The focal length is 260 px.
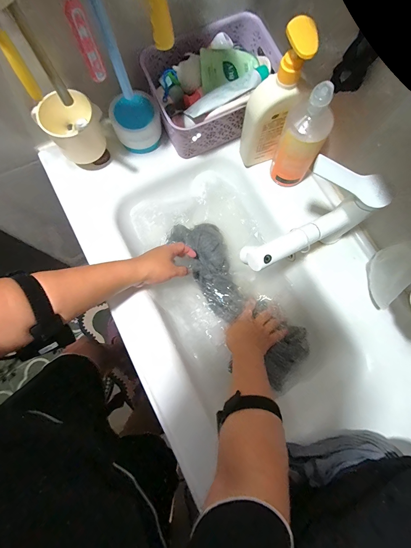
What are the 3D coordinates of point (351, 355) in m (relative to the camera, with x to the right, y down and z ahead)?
(0.272, 0.151, 0.485)

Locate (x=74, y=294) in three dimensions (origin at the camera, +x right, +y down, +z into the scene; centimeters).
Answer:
(-16.8, 2.7, 33.5)

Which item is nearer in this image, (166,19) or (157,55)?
(166,19)

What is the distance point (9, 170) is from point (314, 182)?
61.7 centimetres

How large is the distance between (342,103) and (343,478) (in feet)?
1.856

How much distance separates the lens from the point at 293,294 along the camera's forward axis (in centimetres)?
54.7

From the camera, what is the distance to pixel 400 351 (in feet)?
1.510

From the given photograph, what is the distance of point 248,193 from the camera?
0.569 m

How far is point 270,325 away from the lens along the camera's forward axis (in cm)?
54.0

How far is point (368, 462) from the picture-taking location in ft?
1.206

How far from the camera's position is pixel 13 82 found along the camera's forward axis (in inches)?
15.27

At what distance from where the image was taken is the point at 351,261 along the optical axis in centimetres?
49.5

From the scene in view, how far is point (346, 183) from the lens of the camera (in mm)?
326

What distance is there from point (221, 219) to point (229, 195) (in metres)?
0.053

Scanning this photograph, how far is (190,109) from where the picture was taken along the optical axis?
1.484 ft

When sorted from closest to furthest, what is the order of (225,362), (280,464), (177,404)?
(280,464)
(177,404)
(225,362)

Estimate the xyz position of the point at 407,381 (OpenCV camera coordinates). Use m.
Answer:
(0.348, 0.186, 0.450)

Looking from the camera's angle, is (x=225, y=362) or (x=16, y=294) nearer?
(x=16, y=294)

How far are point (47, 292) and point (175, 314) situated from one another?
0.874 feet

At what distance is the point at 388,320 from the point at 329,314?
0.315ft

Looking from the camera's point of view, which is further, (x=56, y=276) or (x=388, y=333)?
(x=388, y=333)

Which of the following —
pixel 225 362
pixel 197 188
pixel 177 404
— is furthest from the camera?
pixel 197 188

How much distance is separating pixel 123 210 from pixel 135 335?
26.4 centimetres
